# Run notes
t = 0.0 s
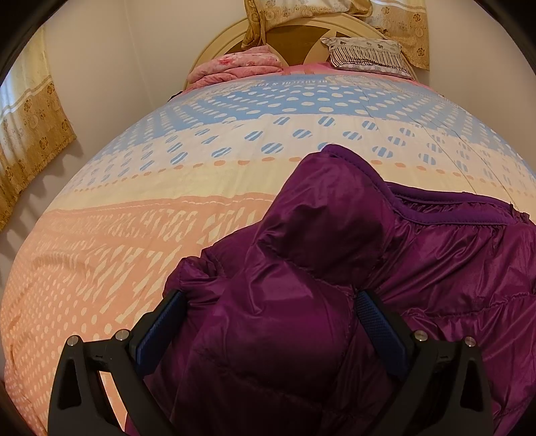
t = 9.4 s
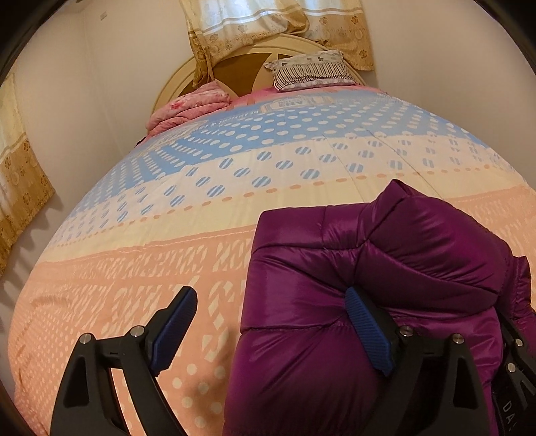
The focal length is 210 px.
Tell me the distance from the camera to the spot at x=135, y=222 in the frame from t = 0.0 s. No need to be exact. 20 centimeters.
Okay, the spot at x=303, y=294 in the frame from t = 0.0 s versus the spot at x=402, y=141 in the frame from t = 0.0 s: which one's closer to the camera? The spot at x=303, y=294 in the frame from t = 0.0 s.
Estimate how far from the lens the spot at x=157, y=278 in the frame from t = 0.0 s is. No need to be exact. 15 centimeters.
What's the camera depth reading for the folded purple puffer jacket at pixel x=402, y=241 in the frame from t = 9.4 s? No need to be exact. 7 centimeters.
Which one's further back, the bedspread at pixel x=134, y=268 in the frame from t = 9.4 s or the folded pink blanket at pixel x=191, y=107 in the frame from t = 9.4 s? The folded pink blanket.
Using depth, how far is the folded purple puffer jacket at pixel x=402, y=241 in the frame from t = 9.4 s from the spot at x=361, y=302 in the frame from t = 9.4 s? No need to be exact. 3 centimeters.
